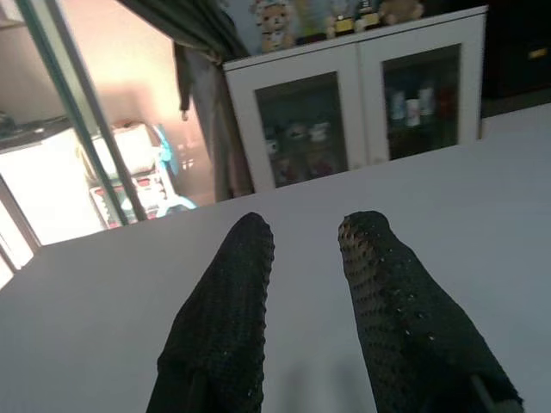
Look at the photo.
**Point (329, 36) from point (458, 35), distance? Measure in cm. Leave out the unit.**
34.8

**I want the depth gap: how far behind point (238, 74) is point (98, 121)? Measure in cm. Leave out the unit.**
25.9

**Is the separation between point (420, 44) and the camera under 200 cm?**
yes

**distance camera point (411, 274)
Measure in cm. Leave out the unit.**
6.8

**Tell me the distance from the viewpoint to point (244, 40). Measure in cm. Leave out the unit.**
105.1

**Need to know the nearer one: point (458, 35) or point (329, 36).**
point (458, 35)

